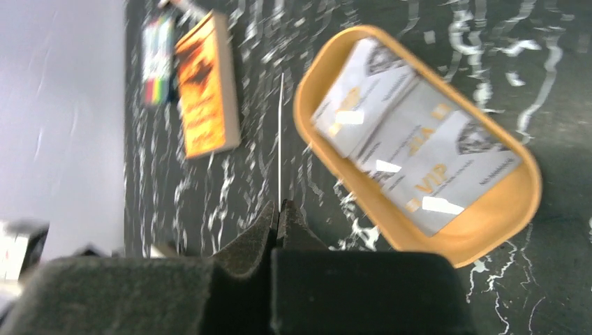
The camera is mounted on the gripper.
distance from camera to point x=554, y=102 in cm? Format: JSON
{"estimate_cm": 18.7}
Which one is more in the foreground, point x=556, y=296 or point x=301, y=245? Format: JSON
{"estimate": "point x=301, y=245"}
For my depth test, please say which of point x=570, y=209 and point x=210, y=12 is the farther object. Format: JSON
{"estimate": "point x=210, y=12"}
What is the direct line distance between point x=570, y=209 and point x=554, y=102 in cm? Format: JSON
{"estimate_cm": 6.7}
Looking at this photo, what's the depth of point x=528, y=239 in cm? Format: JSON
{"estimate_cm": 19.9}
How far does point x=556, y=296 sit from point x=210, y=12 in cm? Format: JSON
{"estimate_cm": 44.5}
